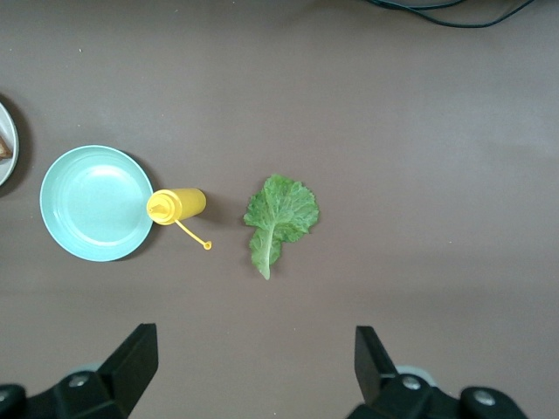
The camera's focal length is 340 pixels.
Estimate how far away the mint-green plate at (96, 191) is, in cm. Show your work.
Actual span ≈ 19.9 cm
Edge pixels: (94, 260), (97, 145)
Span in the image = √((97 − 94)² + (260 − 145)²) = 115 px
Distance = focal length × actual span ÷ span in the image = 340 × 19.9 ÷ 115 = 58.8 cm
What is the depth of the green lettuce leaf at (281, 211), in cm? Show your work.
Actual span ≈ 14.0 cm
Edge pixels: (250, 249), (303, 186)
Span in the image = √((303 − 250)² + (249 − 186)²) = 82 px
Distance = focal length × actual span ÷ span in the image = 340 × 14.0 ÷ 82 = 58.0 cm
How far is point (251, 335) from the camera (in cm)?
61.3
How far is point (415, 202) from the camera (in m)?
0.58
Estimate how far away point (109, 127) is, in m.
0.58
